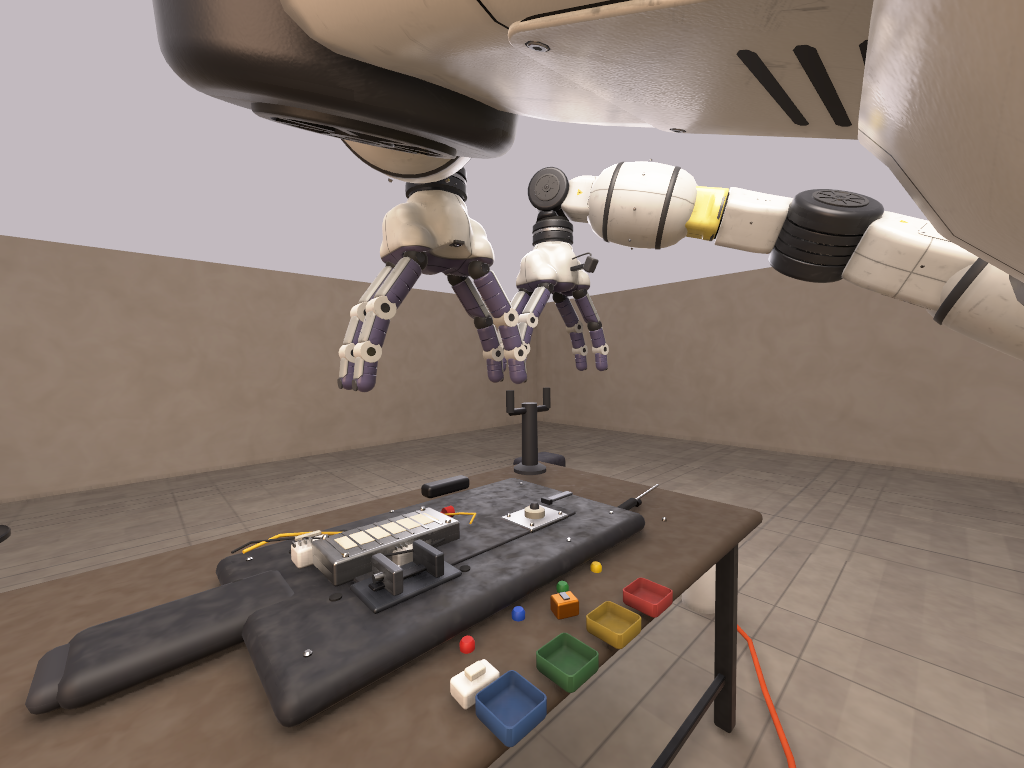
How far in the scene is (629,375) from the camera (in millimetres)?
7408

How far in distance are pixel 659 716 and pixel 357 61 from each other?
1985 mm

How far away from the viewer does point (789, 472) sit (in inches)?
184.25

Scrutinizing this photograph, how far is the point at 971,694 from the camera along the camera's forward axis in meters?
1.566

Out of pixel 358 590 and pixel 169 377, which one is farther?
pixel 169 377

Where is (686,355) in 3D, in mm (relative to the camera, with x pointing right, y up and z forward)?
(2848, 465, 6633)

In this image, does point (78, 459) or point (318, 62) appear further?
point (78, 459)

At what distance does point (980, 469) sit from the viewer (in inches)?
172.29

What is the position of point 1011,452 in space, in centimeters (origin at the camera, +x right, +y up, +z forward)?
(518.1, -71.1, 421.6)

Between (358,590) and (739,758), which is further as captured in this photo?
(739,758)

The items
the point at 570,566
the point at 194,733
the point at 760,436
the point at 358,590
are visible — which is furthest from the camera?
the point at 760,436

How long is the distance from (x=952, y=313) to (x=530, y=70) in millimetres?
739

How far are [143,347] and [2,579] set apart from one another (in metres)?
2.860

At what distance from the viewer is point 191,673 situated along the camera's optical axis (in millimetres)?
690

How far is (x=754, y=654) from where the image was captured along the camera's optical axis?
1.721 metres

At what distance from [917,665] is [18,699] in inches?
110.30

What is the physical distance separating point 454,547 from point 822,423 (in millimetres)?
6082

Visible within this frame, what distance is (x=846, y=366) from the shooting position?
16.919ft

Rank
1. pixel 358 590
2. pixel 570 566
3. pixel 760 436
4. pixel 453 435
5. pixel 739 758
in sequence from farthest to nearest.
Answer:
pixel 453 435
pixel 760 436
pixel 739 758
pixel 570 566
pixel 358 590

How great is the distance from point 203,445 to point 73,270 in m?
2.235

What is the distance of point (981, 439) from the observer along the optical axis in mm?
4361

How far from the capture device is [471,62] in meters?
0.085

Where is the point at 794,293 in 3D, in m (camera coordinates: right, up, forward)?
(3.839, 1.230, 5.524)
